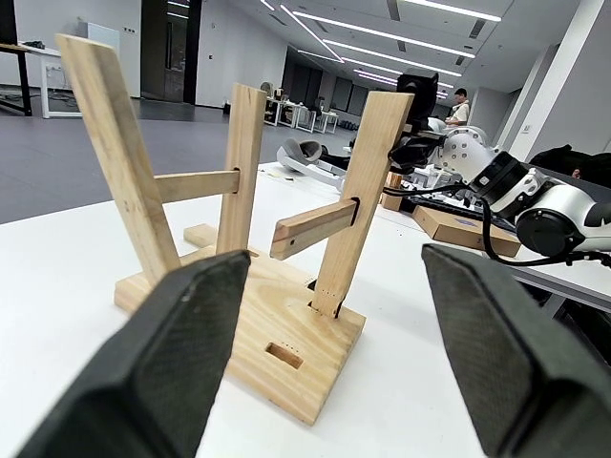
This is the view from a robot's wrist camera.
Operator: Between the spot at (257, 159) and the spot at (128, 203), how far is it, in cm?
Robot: It comes to 14.0cm.
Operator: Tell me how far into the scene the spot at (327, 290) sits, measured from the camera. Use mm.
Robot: Estimated at 318mm.
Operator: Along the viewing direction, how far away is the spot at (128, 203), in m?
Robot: About 0.224m from the camera.
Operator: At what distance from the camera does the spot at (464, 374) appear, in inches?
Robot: Its depth is about 2.9in.
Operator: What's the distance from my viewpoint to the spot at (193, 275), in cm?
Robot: The depth is 7.0cm.
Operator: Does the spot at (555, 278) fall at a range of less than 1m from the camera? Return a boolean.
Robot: True
